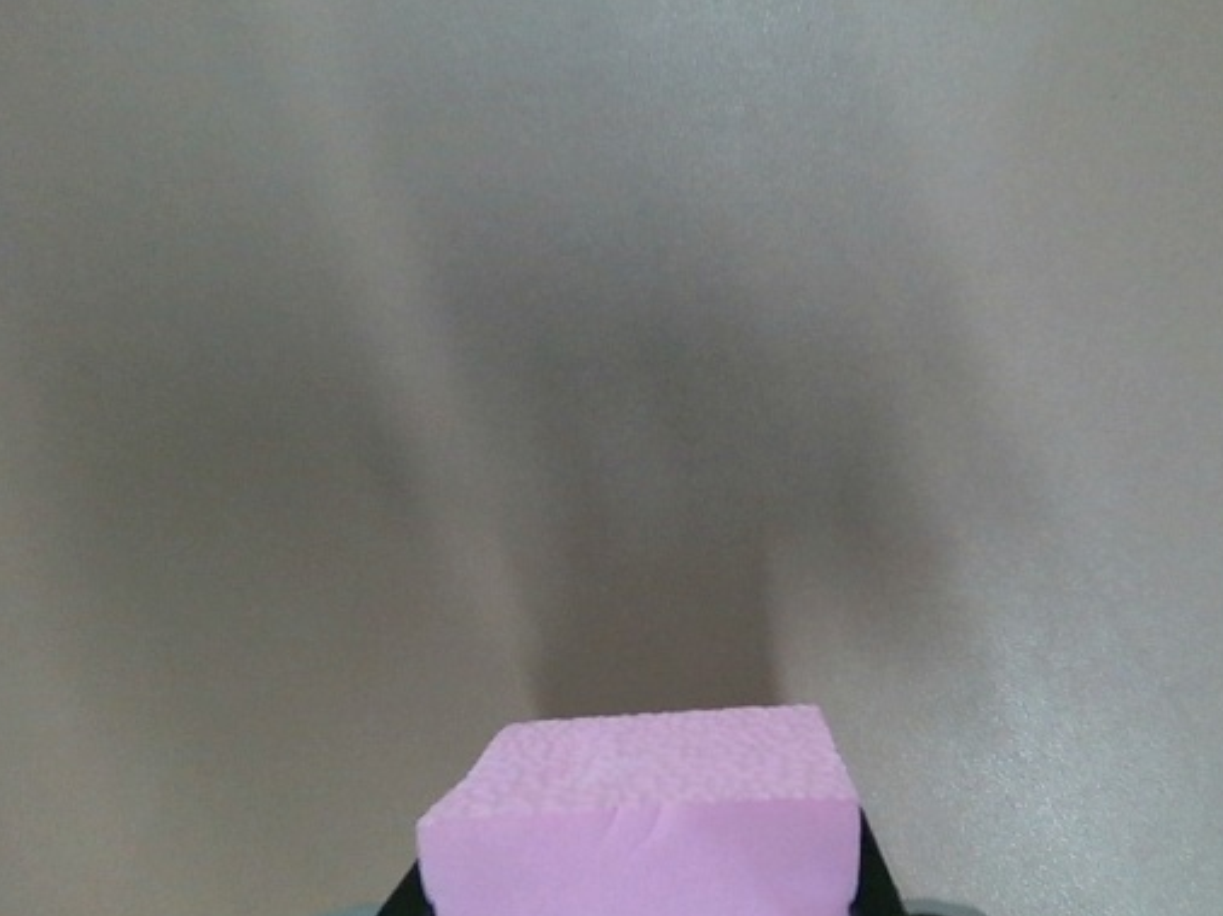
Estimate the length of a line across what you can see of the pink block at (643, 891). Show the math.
True span: about 5.7 cm
Opposite edges: (429, 891), (854, 891)
Apparent span = 854 - 429 = 425 px
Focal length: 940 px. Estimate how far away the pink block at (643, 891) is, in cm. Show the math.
Distance = focal length * true span / apparent span = 940 * 5.7 / 425 = 12.6 cm
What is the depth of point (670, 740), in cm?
15.3
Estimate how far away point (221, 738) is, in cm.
27.0
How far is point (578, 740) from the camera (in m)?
0.16
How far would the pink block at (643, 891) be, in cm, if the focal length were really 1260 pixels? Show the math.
Distance = focal length * true span / apparent span = 1260 * 5.7 / 425 = 16.9 cm
